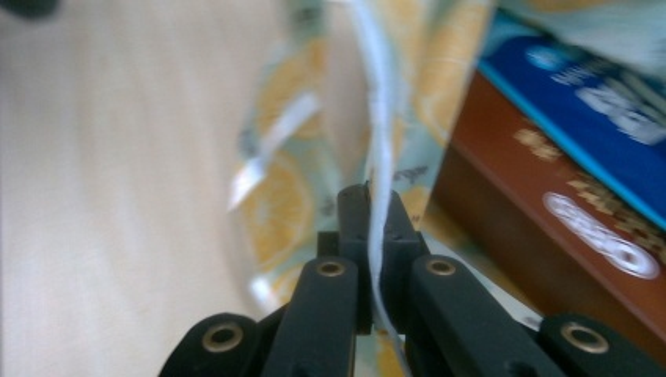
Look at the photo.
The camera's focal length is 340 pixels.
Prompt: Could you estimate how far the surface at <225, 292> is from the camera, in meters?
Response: 0.167 meters

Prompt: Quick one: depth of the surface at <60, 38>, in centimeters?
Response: 23.9 centimeters

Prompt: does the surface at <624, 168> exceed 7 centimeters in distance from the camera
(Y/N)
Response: Y

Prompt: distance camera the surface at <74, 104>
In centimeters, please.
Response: 21.5 centimeters

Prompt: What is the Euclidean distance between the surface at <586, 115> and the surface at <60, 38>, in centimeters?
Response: 32.6 centimeters

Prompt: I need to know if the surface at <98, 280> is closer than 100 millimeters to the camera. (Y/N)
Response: N

